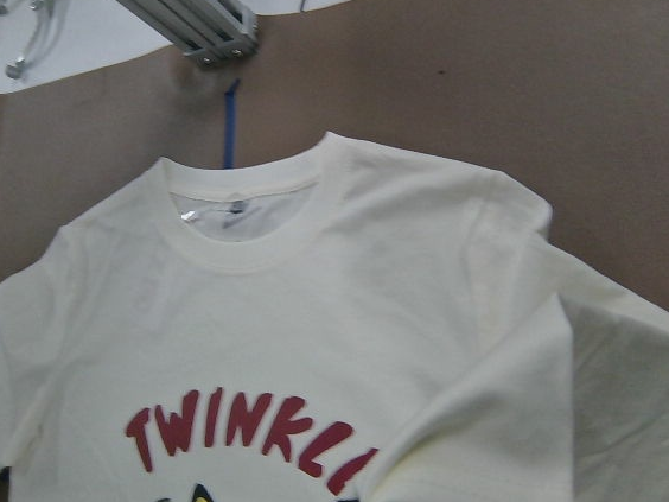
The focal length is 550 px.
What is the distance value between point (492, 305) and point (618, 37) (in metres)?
0.197

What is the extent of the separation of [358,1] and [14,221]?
43.9cm

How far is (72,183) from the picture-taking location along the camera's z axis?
570mm

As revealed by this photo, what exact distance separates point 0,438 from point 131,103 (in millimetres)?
363

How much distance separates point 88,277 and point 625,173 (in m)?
0.469

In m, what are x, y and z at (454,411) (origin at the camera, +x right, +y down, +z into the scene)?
(0.047, 0.062, 0.217)

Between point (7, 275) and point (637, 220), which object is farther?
point (7, 275)

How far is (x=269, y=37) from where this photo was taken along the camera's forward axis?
0.489 metres

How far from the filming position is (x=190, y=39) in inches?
18.72

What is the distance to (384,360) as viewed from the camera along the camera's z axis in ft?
1.284

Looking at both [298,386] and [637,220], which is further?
[298,386]

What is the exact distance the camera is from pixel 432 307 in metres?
0.385

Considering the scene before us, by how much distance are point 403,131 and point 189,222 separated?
8.22 inches

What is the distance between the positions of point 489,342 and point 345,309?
0.350ft

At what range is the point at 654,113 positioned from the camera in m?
0.348

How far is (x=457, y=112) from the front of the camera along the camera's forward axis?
404mm

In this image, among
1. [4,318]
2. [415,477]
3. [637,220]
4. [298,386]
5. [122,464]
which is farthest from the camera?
[4,318]

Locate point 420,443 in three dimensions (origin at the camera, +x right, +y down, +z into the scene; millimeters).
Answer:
(33, 73, 212)

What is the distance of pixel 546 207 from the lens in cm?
36.4

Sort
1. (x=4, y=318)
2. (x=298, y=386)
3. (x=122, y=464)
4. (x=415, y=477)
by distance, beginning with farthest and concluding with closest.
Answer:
(x=4, y=318) → (x=122, y=464) → (x=298, y=386) → (x=415, y=477)

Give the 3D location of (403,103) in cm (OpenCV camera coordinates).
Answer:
(5.4, -11.4, 42.3)

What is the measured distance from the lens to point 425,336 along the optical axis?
15.07 inches

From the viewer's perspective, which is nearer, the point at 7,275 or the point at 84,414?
the point at 84,414
